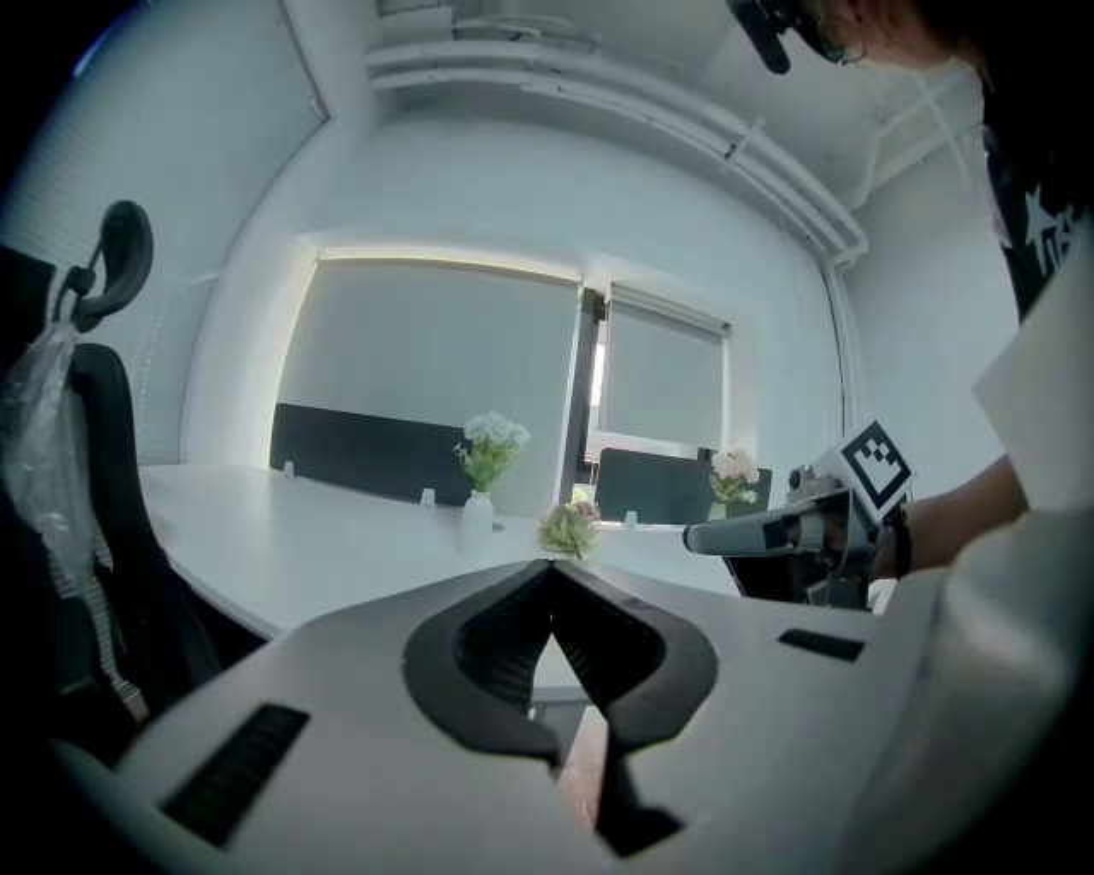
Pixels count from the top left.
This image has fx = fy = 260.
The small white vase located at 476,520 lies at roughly 46.7 centimeters from the camera.
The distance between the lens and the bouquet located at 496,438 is 49.4 centimeters.
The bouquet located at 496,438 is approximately 10.9 centimeters in width.
